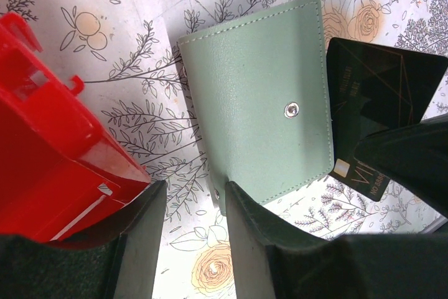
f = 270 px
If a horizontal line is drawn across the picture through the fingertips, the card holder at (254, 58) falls above it.
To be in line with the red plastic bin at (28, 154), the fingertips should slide 7.3 centimeters left.
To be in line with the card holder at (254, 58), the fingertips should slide 2.8 centimeters right.
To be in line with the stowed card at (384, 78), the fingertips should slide 9.2 centimeters right.
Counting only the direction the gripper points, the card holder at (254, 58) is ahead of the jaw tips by 3.6 centimeters.
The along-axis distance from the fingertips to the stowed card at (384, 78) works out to 2.9 centimeters.
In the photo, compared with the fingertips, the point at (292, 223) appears lower.
